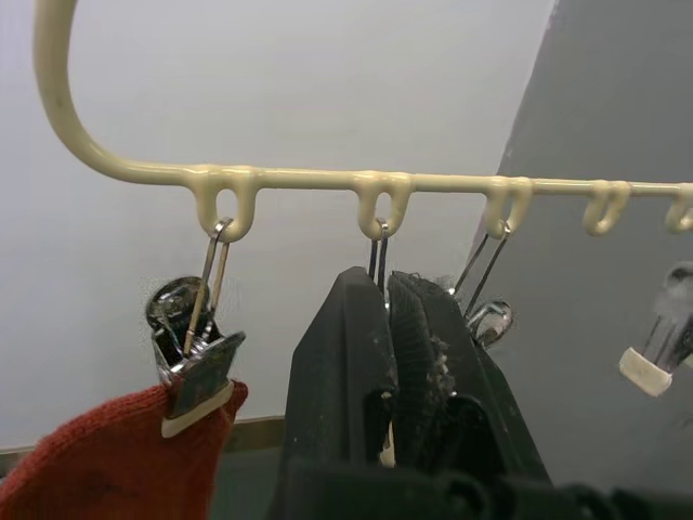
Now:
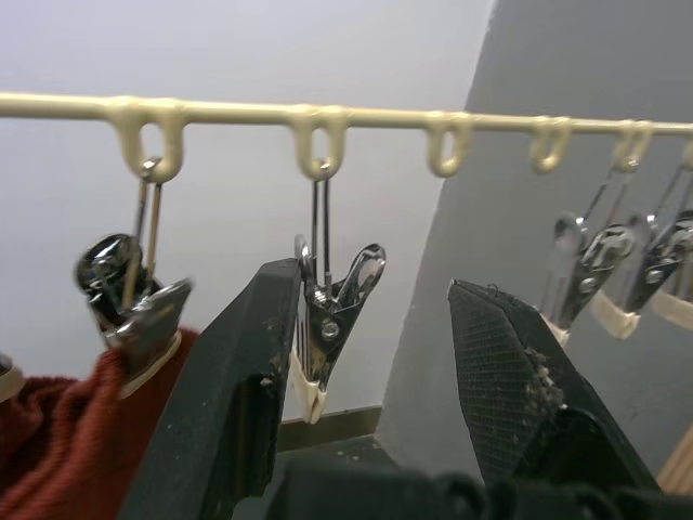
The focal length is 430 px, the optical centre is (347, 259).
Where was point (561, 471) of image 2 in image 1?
on the gripper
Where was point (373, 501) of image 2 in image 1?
on the gripper
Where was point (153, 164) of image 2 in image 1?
moved
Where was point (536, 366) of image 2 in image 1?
on the gripper
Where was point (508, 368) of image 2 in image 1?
on the gripper
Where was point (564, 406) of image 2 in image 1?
on the gripper
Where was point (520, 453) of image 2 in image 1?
on the gripper
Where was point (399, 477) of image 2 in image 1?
on the gripper
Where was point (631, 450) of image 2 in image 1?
on the gripper
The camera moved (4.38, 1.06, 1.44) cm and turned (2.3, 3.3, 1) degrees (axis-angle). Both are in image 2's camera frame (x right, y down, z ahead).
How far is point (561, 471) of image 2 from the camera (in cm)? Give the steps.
Same point in image 1: it moves with the camera, so can't triangulate
Depth by eye: about 6.5 cm
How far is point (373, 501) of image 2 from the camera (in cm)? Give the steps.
Same point in image 1: it moves with the camera, so can't triangulate
Depth by eye: about 4.4 cm
